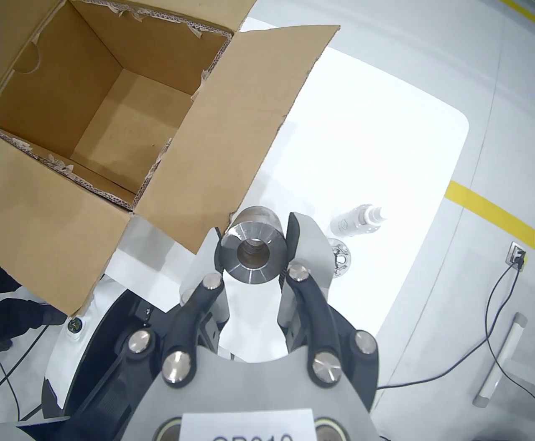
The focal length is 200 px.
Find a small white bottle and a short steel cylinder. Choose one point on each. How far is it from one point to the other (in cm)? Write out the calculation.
Small white bottle: at (355, 219), depth: about 26.0 cm
Short steel cylinder: at (253, 251), depth: about 12.0 cm
Gap in the image plane: about 12.9 cm
Depth gap = 26.0 - 12.0 = 14.0 cm
Distance = sqrt(gap in the image plane^2 + depth gap^2) = sqrt(12.9^2 + 14.0^2) = 19.0 cm
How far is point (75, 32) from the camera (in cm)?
28.7
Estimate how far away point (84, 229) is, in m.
0.201
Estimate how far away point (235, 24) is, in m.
0.218
